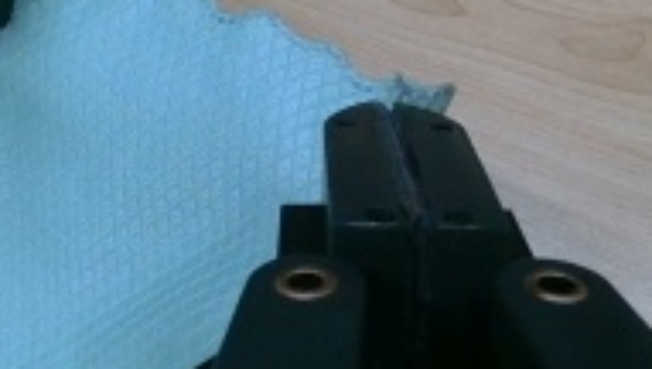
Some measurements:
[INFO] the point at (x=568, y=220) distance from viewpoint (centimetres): 17.4
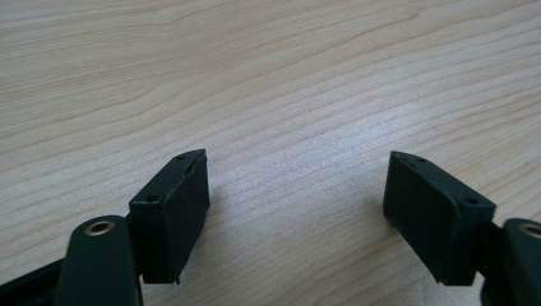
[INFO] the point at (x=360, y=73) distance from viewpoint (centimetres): 14.0
